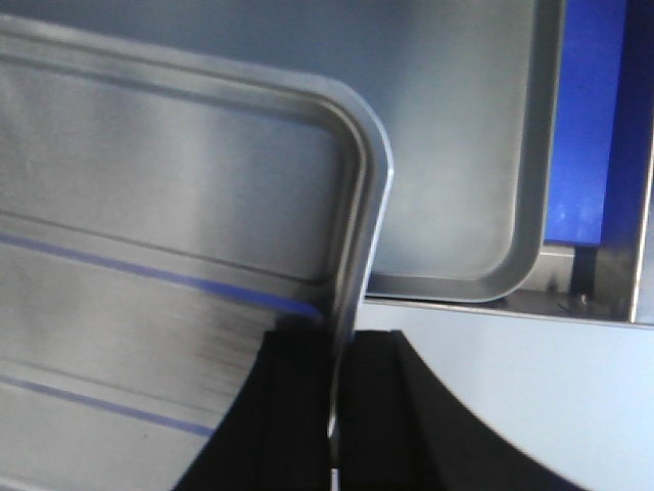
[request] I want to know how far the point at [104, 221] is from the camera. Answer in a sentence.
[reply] The point at [104, 221] appears at a camera distance of 133 millimetres.
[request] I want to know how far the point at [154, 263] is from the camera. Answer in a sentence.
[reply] The point at [154, 263] appears at a camera distance of 133 millimetres.
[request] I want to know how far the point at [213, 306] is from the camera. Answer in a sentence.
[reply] The point at [213, 306] appears at a camera distance of 133 millimetres.
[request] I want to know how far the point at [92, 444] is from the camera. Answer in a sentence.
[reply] The point at [92, 444] appears at a camera distance of 155 millimetres.
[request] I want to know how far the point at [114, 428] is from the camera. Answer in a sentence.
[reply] The point at [114, 428] appears at a camera distance of 151 millimetres.
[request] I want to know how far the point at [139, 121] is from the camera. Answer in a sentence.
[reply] The point at [139, 121] appears at a camera distance of 127 millimetres.
